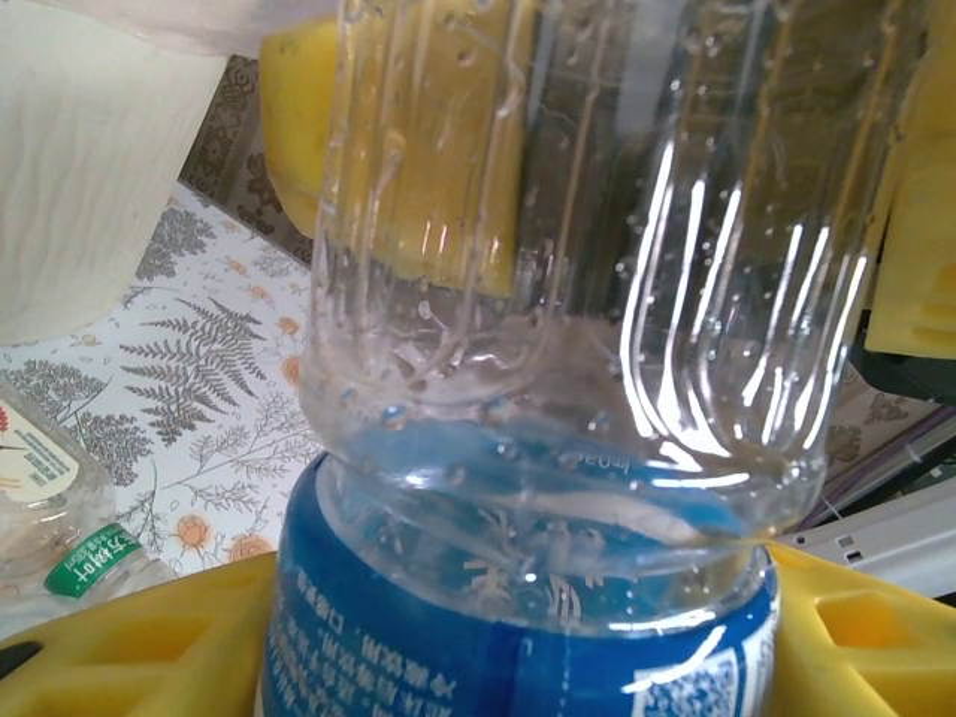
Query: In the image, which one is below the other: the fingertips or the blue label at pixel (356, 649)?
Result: the blue label at pixel (356, 649)
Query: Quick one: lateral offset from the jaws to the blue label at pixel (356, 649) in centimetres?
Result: left by 1.4 cm
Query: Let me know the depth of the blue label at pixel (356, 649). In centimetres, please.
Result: roughly 5.4 cm
